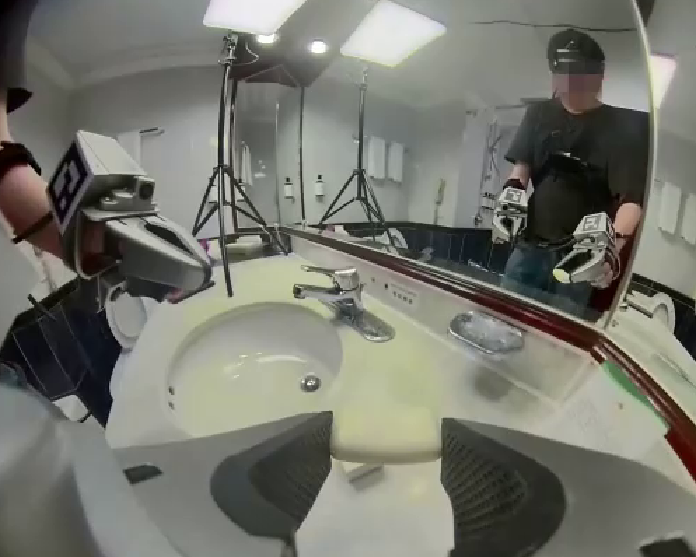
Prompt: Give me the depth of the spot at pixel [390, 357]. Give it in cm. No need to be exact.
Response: 34

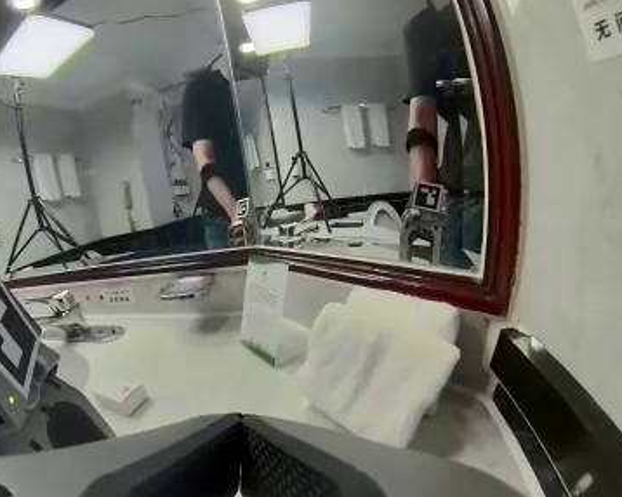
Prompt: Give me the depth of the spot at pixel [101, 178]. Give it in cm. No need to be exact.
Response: 175

